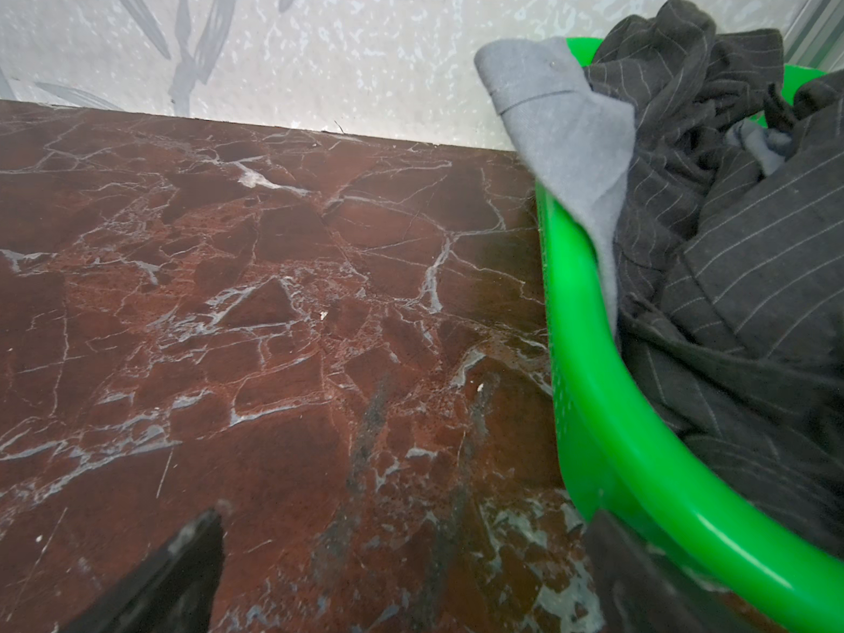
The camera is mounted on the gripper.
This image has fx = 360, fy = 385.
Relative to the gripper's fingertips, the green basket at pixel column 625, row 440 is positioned six centimetres right, two centimetres up and one centimetre forward.
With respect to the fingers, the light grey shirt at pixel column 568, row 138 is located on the right.
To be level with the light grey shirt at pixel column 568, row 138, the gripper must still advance eight centimetres.
